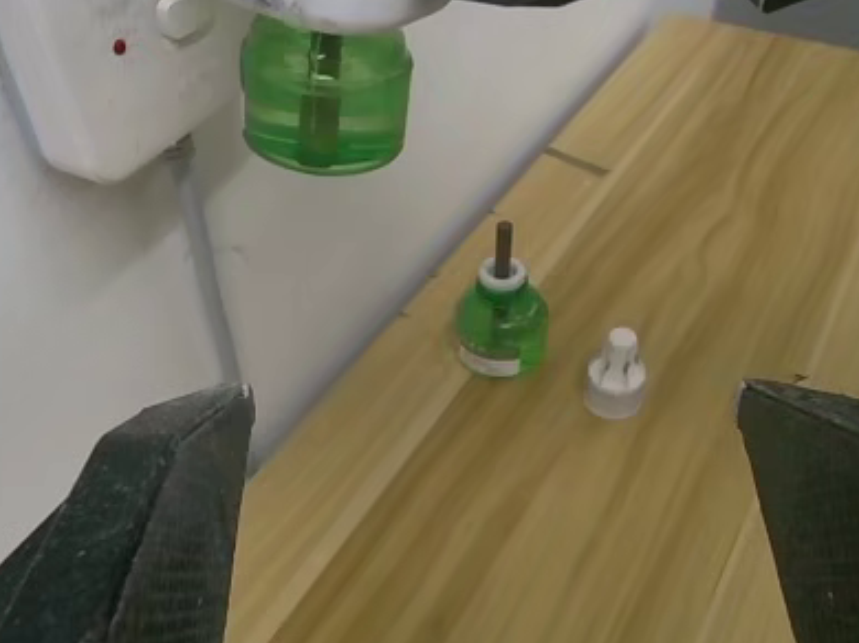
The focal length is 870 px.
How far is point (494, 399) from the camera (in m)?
0.408
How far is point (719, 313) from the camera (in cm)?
43.9
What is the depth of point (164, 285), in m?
0.344
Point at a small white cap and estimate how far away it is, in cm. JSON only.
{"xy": [617, 368], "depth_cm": 38.5}
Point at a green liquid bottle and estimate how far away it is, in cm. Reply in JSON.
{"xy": [501, 318], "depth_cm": 38.8}
